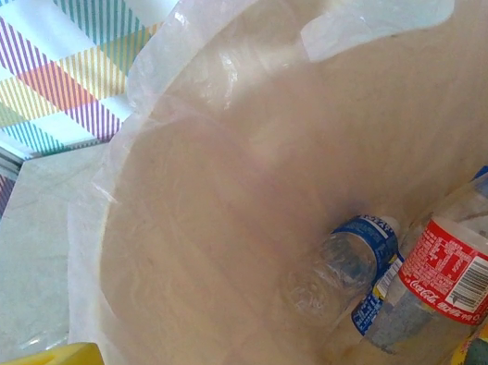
Question: Judged from the camera's view, is the sentence 'the thin liner located at (x=375, y=24) is not on the gripper's right' false or true?
Answer: False.

Question: Suppose a toy car drives from the blue-labelled bottle located at (x=356, y=259) straight to the photo's right side. Does it have to cross the middle of the photo?
Answer: No.

Question: To bring the camera into contact with one of the thin liner located at (x=375, y=24) or the blue-labelled bottle located at (x=356, y=259), which needs more travel?
Answer: The blue-labelled bottle.

Question: Would the lens need a shorter focus distance for the thin liner located at (x=375, y=24) than for the blue-labelled bottle located at (x=356, y=259)?
Answer: Yes.

Question: Someone who gets it wrong says the thin liner located at (x=375, y=24) is on which side of the gripper in the camera view, right or left?
Answer: Left.

